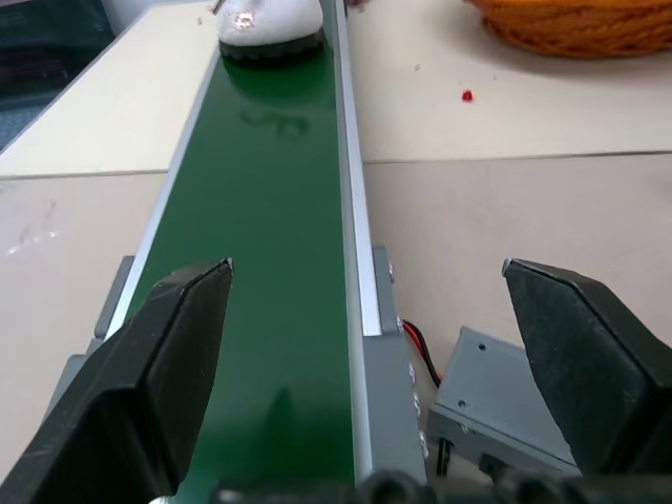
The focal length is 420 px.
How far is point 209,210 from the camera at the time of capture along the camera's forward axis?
179 millimetres

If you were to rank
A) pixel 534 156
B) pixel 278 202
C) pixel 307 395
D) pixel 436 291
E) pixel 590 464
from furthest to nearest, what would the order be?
pixel 534 156 > pixel 436 291 > pixel 278 202 > pixel 307 395 > pixel 590 464

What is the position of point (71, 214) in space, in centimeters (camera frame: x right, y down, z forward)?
(-19.2, -2.7, 30.2)

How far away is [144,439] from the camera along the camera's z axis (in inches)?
2.45

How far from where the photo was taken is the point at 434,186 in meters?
0.271

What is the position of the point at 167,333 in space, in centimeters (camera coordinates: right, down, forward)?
(-2.7, 1.3, 6.6)

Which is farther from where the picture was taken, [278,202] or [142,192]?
[142,192]

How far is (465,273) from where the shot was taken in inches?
8.73

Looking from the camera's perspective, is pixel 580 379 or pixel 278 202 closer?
pixel 580 379

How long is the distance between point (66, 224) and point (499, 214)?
0.963ft

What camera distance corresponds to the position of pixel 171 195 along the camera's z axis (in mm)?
189

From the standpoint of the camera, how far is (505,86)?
339 mm

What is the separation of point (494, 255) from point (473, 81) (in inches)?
7.68

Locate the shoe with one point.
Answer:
(268,14)

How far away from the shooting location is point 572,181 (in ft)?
0.843

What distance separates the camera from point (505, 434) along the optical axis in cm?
13.5

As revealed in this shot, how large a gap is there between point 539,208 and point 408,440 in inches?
7.51

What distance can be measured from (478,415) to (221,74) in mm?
245
